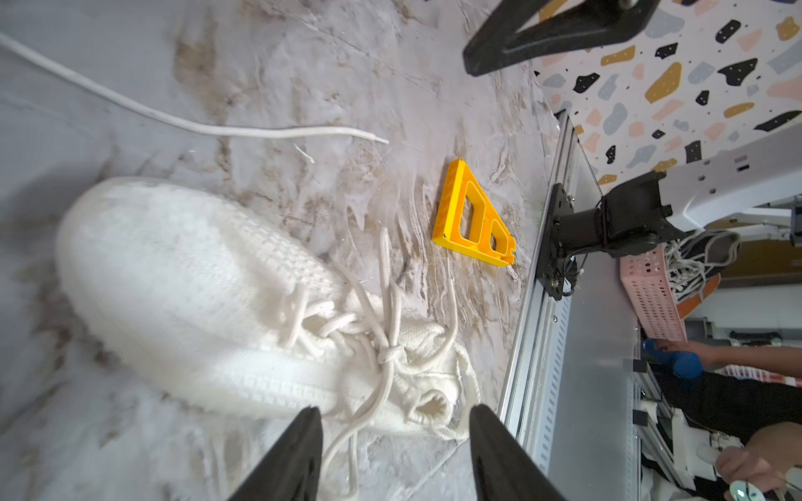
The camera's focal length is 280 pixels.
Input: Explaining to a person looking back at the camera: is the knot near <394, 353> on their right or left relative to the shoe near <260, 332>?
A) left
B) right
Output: A
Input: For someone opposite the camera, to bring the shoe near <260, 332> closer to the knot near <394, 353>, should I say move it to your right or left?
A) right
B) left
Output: B
